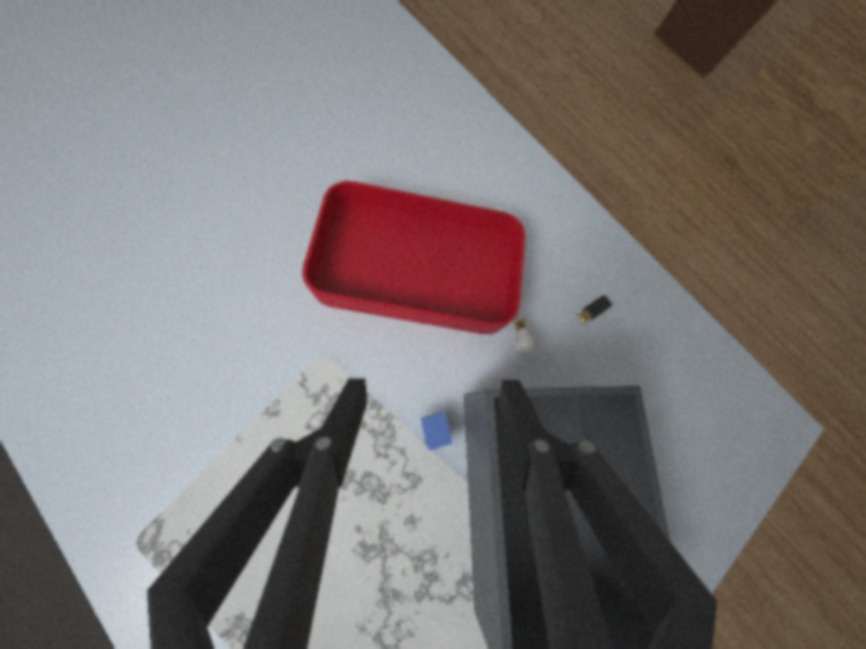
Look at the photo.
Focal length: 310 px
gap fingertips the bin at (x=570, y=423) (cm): 23.2
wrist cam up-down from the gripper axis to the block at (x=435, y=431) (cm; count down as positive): 11.9
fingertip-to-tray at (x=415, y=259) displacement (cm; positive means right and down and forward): -2.3, -0.6, 22.7
